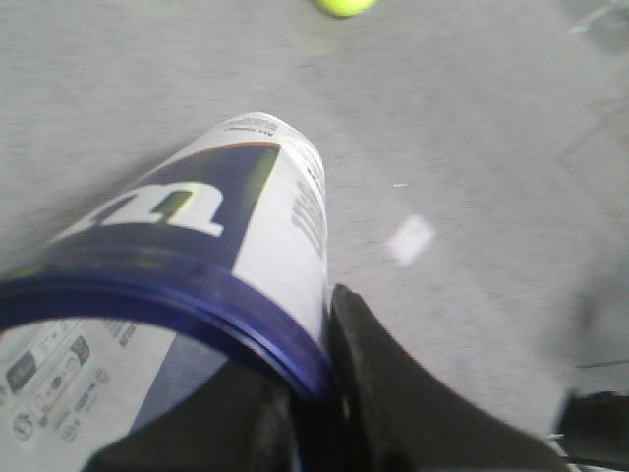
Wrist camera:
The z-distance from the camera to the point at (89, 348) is 6.1 inches.
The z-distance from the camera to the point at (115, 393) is 6.1 inches.
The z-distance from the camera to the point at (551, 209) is 21.5 inches.
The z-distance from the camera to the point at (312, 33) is 18.7 inches.
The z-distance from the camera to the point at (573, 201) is 22.6 inches.
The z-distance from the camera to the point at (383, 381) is 3.0 inches.
